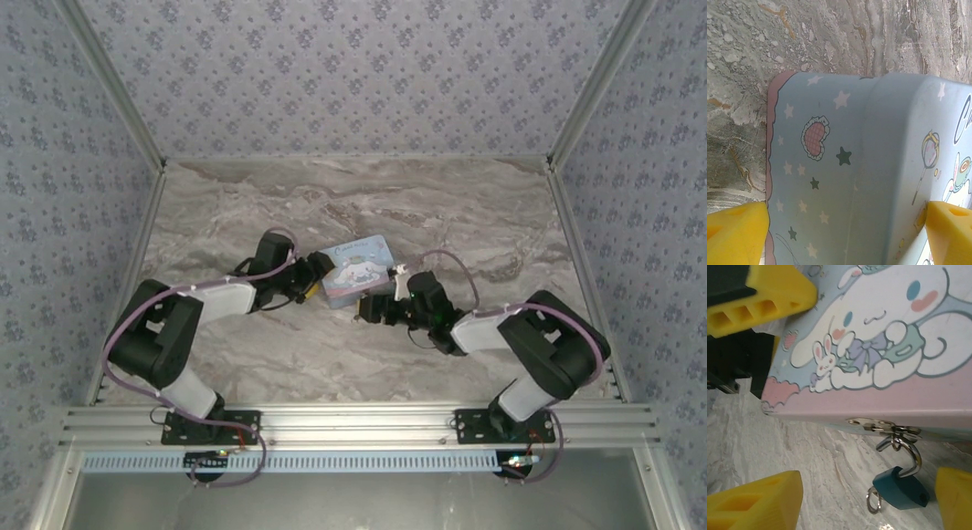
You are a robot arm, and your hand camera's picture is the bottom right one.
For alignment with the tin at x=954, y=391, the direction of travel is right.
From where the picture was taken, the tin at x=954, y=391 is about 5.7 centimetres away.
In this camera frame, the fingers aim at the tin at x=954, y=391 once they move up.
